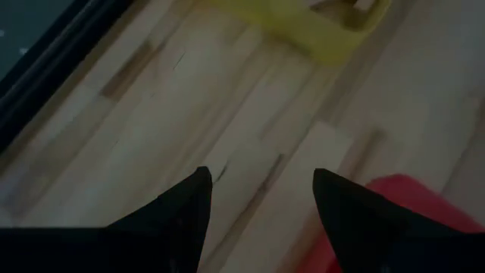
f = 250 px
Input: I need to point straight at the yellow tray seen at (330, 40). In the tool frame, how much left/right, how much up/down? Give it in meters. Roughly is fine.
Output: Right by 0.07 metres and up by 0.06 metres.
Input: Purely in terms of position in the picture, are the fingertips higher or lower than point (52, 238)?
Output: Higher.
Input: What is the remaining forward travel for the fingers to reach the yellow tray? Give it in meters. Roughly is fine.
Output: 0.14 metres.
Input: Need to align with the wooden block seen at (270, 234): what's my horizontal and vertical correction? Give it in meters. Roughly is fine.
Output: Right by 0.01 metres and down by 0.11 metres.
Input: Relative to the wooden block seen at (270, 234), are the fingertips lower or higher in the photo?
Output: Higher.
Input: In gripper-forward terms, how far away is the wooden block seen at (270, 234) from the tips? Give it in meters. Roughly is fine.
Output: 0.09 metres.
